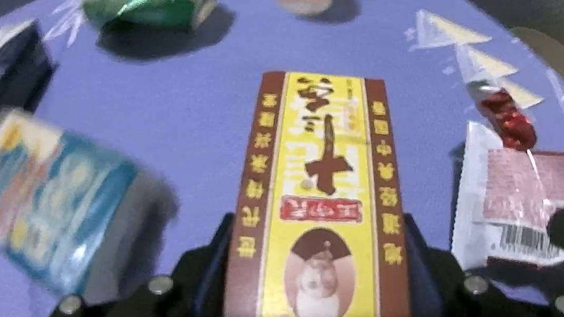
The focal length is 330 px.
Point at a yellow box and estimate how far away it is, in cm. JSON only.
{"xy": [320, 208], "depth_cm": 10.8}
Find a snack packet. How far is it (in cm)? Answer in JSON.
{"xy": [512, 203], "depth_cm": 12.4}
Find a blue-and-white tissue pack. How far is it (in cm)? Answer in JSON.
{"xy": [44, 197], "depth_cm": 9.1}
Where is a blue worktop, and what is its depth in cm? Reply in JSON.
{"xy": [186, 108], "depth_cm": 17.1}
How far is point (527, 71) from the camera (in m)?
0.25
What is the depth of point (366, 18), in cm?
25.6
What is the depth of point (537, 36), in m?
0.40
